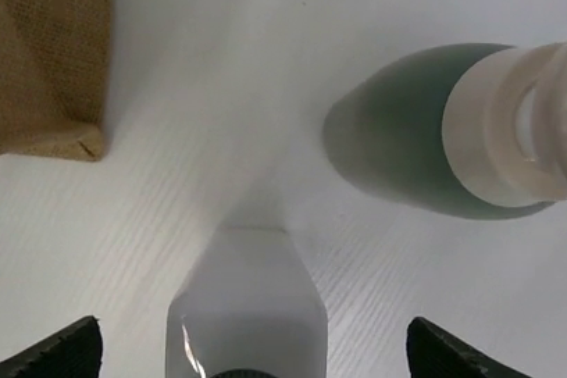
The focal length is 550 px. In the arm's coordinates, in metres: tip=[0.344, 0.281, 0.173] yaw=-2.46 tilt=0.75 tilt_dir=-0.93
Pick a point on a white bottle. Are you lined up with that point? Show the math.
White bottle: at (245, 314)
Spot straight below the gripper: (251, 323)
Error right in the image ≈ -0.002 m
Error up in the image ≈ 0.002 m
Image right, in the arm's axes = (cos(yaw), sin(yaw)) = (cos(-2.46), sin(-2.46)) = (-0.777, -0.630)
Image up, in the arm's axes = (-sin(yaw), cos(yaw)) = (0.630, -0.777)
Move = error right * image right + error up * image up = -0.002 * (-0.777, -0.630) + 0.002 * (0.630, -0.777) = (0.003, 0.000) m
New position = tip + move = (0.344, 0.281) + (0.003, 0.000) = (0.347, 0.281) m
Distance to move = sqrt(0.003^2 + 0.000^2) = 0.003 m
Lined up (within 0.02 m)? 0.003 < 0.02, so yes
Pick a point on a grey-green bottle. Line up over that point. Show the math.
Grey-green bottle: at (398, 139)
Spot straight below the gripper: (251, 323)
Error right in the image ≈ 0.050 m
Error up in the image ≈ 0.054 m
Image right, in the arm's axes = (cos(yaw), sin(yaw)) = (cos(-2.46), sin(-2.46)) = (-0.777, -0.630)
Image up, in the arm's axes = (-sin(yaw), cos(yaw)) = (0.630, -0.777)
Move = error right * image right + error up * image up = 0.050 * (-0.777, -0.630) + 0.054 * (0.630, -0.777) = (-0.005, -0.073) m
New position = tip + move = (0.344, 0.281) + (-0.005, -0.073) = (0.339, 0.208) m
Distance to move = sqrt((-0.005)^2 + (-0.073)^2) = 0.073 m
Lined up already (within 0.02 m)? 0.073 >= 0.02, so no
